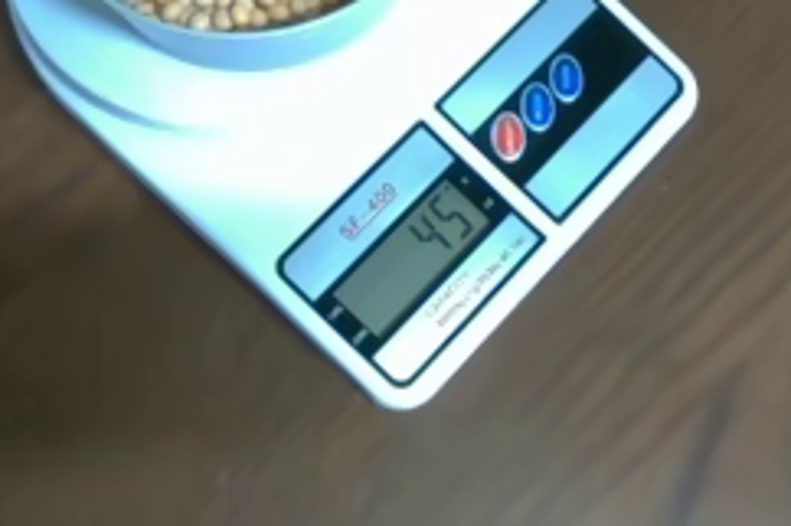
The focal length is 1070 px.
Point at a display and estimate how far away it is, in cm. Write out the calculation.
Position in the image: (446, 223)
Edge pixels: (353, 316), (468, 201)
Size in pixels = √((468 − 353)² + (316 − 201)²) = 163 px
Actual size ≈ 5.2 cm
Depth = focal length × actual size ÷ size in pixels = 1070 × 5.2 ÷ 163 = 34.1 cm
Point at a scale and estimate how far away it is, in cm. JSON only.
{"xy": [393, 174], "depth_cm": 33.6}
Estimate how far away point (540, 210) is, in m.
0.340
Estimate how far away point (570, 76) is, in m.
0.351
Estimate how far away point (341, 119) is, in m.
0.337
